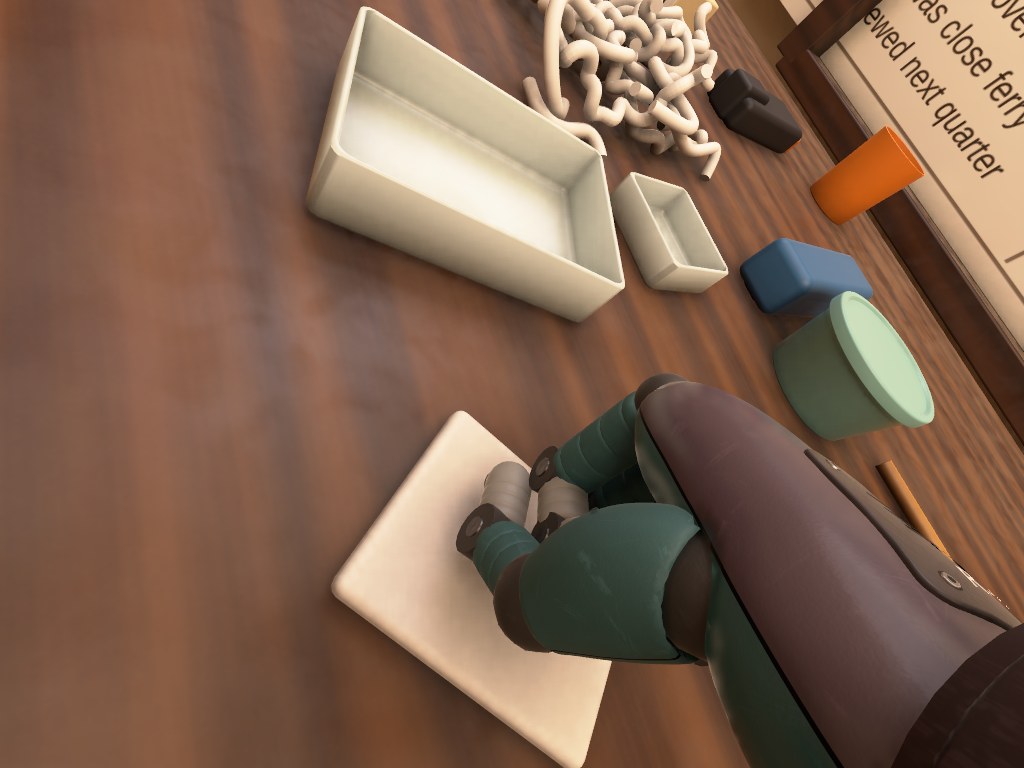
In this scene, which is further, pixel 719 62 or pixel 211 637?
pixel 719 62

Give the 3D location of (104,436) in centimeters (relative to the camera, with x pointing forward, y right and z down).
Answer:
(14.2, -10.9, 1.4)

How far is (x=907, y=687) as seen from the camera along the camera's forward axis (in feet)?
0.199

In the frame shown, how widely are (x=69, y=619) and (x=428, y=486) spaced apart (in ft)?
0.313

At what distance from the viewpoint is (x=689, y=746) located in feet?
0.670

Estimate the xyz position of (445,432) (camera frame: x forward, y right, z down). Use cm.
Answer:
(19.4, -2.4, 1.8)

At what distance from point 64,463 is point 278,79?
0.188m

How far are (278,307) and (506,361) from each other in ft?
0.320

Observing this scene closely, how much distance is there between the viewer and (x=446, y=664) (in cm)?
15.7

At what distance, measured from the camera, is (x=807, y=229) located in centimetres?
61.5

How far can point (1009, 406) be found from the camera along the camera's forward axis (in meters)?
0.841

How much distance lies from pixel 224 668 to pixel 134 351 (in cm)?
9.2

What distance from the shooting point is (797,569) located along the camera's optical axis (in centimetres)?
7.6

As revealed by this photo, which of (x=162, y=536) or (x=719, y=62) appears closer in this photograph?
(x=162, y=536)

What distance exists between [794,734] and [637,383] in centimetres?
23.2

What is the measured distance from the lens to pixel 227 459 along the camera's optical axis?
0.157 m

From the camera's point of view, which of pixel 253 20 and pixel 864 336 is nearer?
pixel 253 20

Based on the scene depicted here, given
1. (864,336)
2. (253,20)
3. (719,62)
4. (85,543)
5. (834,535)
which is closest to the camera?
(834,535)

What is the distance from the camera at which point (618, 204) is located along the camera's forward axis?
0.353 metres

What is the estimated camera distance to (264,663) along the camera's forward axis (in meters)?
0.140

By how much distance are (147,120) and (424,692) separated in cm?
21.8

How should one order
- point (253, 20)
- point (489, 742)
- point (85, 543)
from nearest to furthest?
point (85, 543) → point (489, 742) → point (253, 20)

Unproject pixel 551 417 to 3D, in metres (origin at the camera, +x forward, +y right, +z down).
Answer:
(0.241, 0.018, 0.015)
